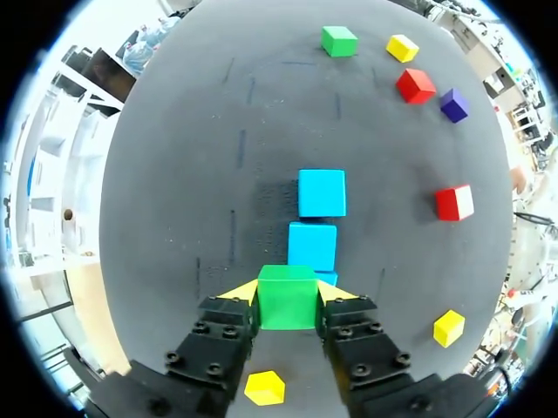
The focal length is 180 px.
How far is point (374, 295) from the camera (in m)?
0.138
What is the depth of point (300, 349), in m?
0.138
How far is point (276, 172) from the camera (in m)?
0.144
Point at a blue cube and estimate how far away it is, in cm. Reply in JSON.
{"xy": [323, 198], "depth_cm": 11.3}
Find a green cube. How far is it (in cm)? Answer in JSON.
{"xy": [288, 287], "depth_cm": 8.4}
